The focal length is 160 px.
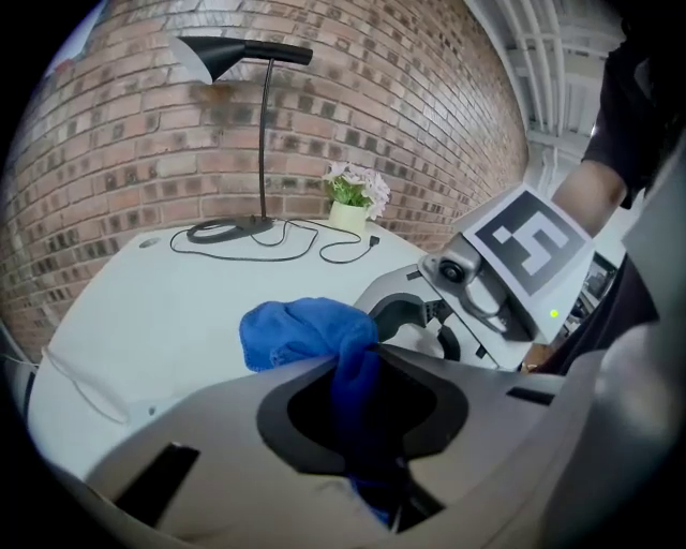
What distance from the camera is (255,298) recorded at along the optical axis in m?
0.186

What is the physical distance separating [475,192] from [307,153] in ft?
4.200

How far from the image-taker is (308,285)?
0.232 m

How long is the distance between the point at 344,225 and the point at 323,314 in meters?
0.392

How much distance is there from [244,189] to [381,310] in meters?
0.480

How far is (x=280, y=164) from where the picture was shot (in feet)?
1.268

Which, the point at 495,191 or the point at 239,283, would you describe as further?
the point at 495,191

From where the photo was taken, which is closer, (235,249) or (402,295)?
(402,295)

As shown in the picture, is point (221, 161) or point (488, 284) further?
point (221, 161)

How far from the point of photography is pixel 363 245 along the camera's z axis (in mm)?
407

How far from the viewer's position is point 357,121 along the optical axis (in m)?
0.417

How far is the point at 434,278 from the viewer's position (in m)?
0.117

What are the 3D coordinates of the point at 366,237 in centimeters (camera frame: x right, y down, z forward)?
(2.7, -8.7, 46.3)

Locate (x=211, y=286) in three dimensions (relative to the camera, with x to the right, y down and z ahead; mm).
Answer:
(-202, 27, 180)

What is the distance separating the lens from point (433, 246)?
1064mm

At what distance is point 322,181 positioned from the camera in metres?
0.478

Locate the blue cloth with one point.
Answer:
[295, 329]

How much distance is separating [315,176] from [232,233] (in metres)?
0.300
